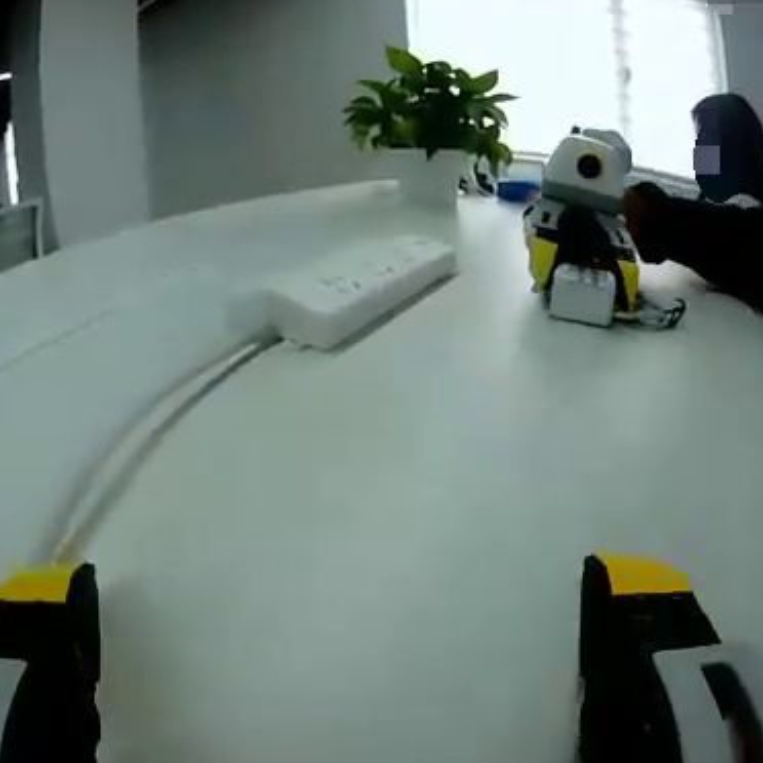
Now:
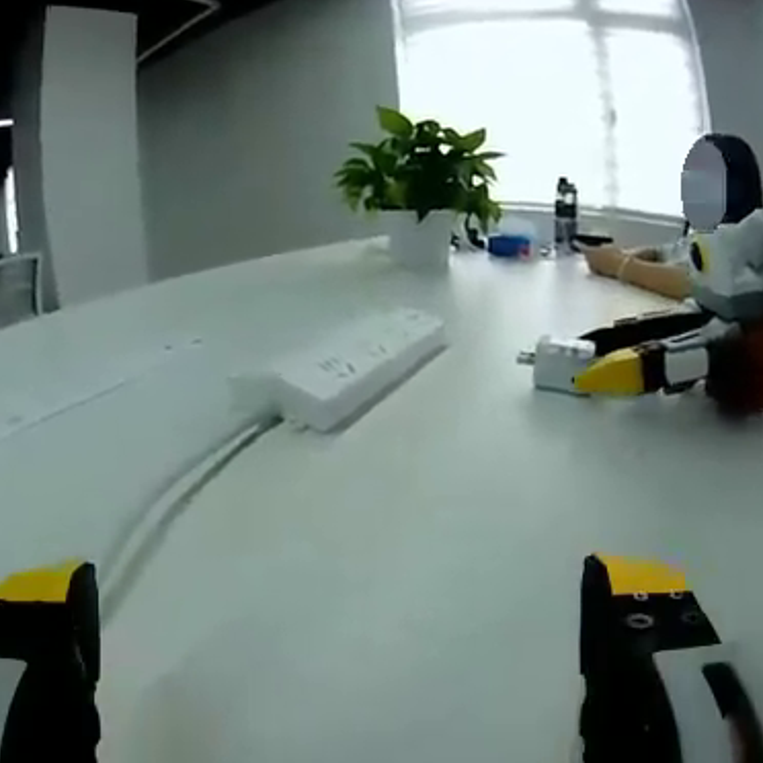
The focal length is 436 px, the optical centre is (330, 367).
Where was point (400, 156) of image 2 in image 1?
[410, 95]
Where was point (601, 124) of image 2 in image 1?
[616, 79]
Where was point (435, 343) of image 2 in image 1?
[444, 270]
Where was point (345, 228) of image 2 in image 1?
[352, 171]
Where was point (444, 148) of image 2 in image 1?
[454, 90]
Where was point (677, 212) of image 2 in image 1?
[690, 174]
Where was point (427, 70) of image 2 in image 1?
[439, 19]
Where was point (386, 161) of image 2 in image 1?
[395, 99]
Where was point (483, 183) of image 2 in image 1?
[494, 125]
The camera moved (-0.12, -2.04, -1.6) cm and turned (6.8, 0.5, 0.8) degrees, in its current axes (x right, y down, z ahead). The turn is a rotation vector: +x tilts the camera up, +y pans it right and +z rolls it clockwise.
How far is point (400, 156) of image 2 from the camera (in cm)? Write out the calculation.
In image 1: (410, 95)
Lens distortion: too large to triangulate
Depth ≈ 86.1 cm
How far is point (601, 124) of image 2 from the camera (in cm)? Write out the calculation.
In image 1: (616, 79)
Lens distortion: too large to triangulate
Depth ≈ 164.5 cm
